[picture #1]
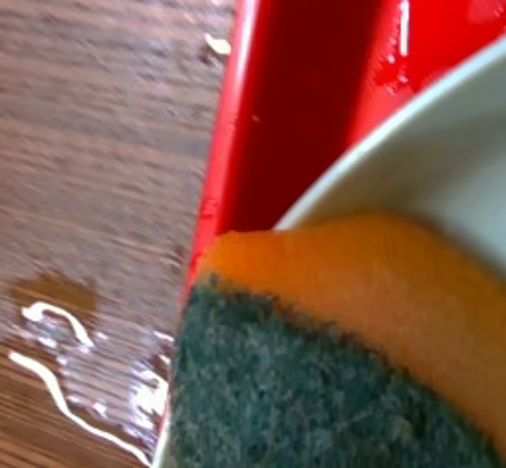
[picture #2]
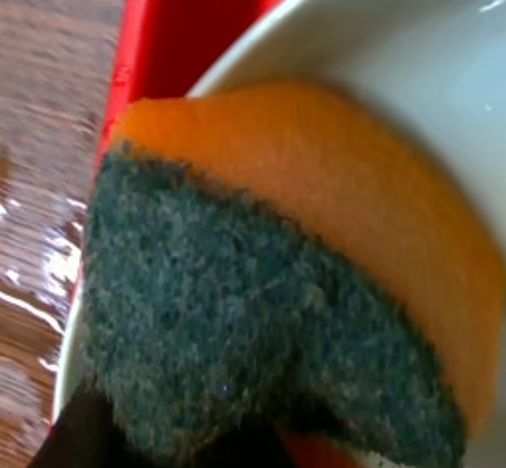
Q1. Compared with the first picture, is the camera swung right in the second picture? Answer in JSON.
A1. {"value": "yes"}

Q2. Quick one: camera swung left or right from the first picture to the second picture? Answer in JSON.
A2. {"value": "right"}

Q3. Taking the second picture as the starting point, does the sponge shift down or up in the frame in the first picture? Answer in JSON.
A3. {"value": "down"}

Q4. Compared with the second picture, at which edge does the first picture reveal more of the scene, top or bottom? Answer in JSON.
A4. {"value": "top"}

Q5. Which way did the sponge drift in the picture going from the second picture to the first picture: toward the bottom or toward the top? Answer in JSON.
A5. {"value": "toward the bottom"}

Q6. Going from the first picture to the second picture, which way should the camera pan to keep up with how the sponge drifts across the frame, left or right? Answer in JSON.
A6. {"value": "left"}

